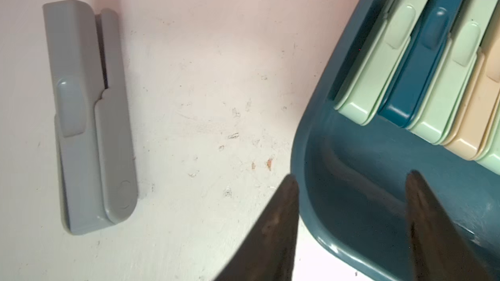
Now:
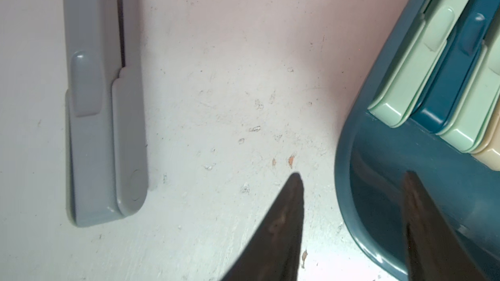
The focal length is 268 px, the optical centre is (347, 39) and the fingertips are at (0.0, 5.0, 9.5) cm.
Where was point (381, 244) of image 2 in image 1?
[347, 242]
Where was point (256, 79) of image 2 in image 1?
[232, 89]
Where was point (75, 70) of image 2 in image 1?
[60, 95]
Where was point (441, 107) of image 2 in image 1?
[407, 102]
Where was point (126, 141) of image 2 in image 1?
[112, 155]
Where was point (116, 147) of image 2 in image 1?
[101, 162]
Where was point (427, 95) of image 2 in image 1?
[392, 92]
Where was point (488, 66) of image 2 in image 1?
[452, 59]
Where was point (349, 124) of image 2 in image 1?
[302, 124]
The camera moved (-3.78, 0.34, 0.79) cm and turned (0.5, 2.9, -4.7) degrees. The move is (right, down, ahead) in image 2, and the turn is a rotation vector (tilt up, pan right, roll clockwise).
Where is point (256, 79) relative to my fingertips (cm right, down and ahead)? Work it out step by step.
Same point in image 1: (232, 89)
Lens distortion: small
With the camera's turn undone = (232, 89) rotated by (-0.5, -2.9, 4.7) degrees = (211, 82)
Disparity in x = 211 − 256 = -45 px
Pixels from centre = 211 − 347 = -136 px
Depth = (focal length × move right − pixels from centre × move ahead) / disparity = (268 × (-3.78) − (-136) × 0.79) / (-45) = (-1013.04 − (-107.44)) / (-45) = -905.6 / (-45) = 20.1 cm
Right of the camera ≈ -6.8 cm
Down from the camera ≈ 2.8 cm
Offset = (right, down, depth) − fingertips = (-6.8, 2.8, 20.1) − (0.0, 5.0, 9.5) = (-6.8, -2.2, 10.6) cm
Would closing now pinch that exact spot? no
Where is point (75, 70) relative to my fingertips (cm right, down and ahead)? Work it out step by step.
Same point in image 1: (60, 95)
Lens distortion: small
With the camera's turn undone = (60, 95) rotated by (-0.5, -2.9, 4.7) degrees = (25, 75)
Disparity in x = 25 − 75 = -50 px
Pixels from centre = 25 − 347 = -322 px
Depth = (focal length × move right − pixels from centre × move ahead) / disparity = (268 × (-3.78) − (-322) × 0.79) / (-50) = (-1013.04 − (-254.38)) / (-50) = -758.66 / (-50) = 15.2 cm
Right of the camera = (x − centre x) × depth / focal length = (75 − 347) × 15.2 / 268 = -15.4 cm
Down from the camera = (y − centre y) × depth / focal length = (70 − 39) × 15.2 / 268 = 1.8 cm
Offset = (right, down, depth) − fingertips = (-15.4, 1.8, 15.2) − (0.0, 5.0, 9.5) = (-15.4, -3.2, 5.7) cm
Would closing now pinch that exact spot? no
